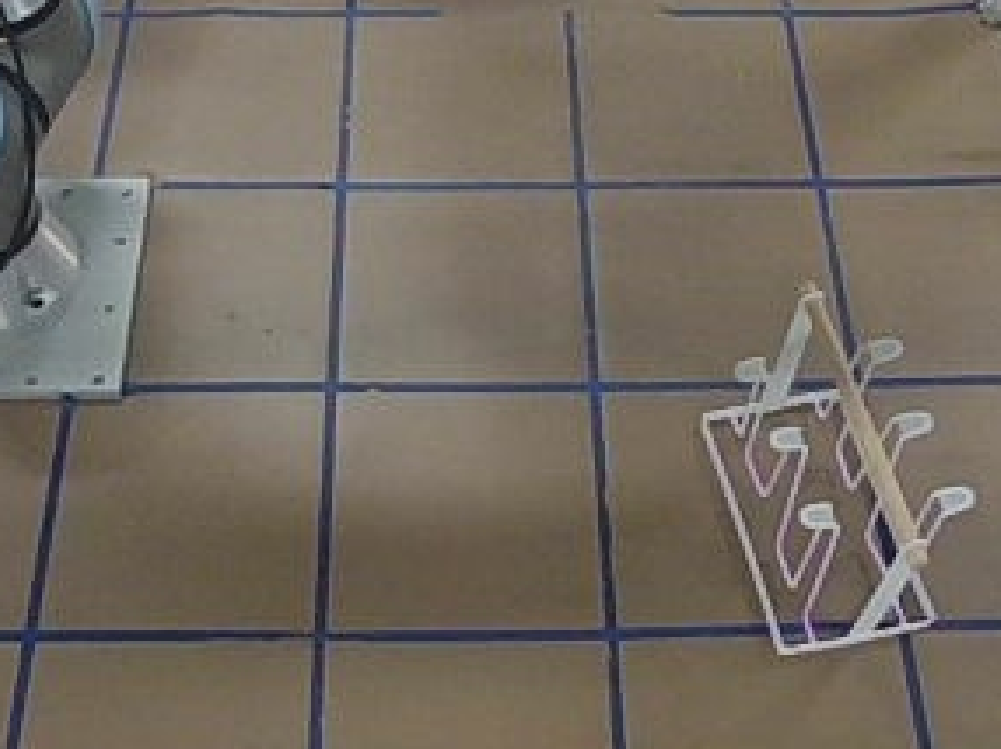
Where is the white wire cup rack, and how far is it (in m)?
(813, 470), 1.136 m
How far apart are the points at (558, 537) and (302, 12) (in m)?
0.69
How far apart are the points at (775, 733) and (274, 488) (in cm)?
46.7
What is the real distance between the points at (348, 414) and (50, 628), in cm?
31.4
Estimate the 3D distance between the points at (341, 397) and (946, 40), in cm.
77.8
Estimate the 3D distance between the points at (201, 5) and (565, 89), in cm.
41.7
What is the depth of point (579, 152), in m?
1.32
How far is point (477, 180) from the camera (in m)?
1.30
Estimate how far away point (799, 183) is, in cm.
130.0
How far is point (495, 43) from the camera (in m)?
1.40
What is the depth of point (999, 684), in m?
1.03
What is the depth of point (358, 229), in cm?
126.9
